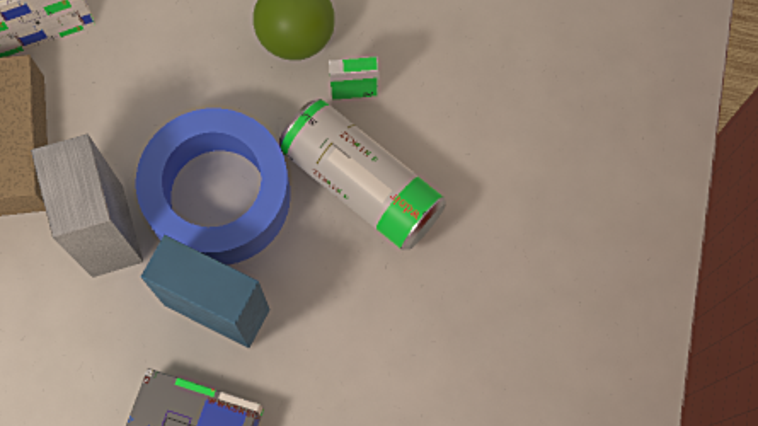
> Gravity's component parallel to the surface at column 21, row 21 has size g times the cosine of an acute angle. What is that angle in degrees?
0
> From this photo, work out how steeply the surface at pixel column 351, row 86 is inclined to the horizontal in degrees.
90
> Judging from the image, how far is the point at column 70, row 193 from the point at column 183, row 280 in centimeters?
9.8
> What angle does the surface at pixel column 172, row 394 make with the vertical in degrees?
90
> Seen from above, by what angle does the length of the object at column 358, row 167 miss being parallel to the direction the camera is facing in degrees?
52
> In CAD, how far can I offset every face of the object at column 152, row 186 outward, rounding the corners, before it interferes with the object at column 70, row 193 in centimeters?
1.3
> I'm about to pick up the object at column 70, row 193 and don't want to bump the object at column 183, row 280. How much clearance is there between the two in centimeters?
3.2
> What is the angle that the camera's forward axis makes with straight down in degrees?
15
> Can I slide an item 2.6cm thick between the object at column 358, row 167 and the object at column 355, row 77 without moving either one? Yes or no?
No.
